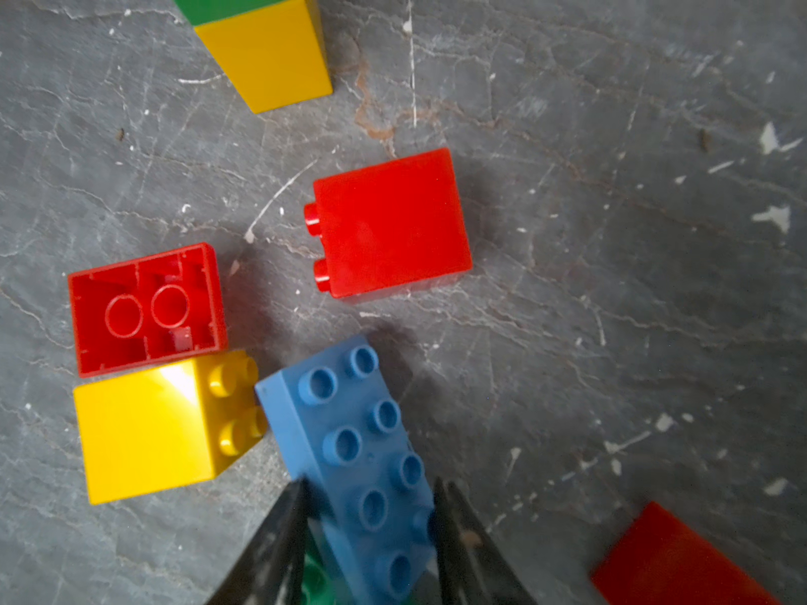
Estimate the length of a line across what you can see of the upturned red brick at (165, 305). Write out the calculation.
Physical span ~ 4.9 cm
Edges: (73, 325), (220, 294)
Apparent span = sqrt((220 - 73)**2 + (325 - 294)**2) = 150 px
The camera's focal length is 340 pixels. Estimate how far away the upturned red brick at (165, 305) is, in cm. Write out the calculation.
Depth = focal length * physical span / apparent span = 340 * 4.9 / 150 = 11.1 cm
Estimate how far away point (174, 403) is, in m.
0.095
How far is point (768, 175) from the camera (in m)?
0.112
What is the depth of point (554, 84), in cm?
11.9
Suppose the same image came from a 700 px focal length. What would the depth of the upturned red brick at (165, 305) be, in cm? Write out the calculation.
Depth = focal length * physical span / apparent span = 700 * 4.9 / 150 = 22.9 cm
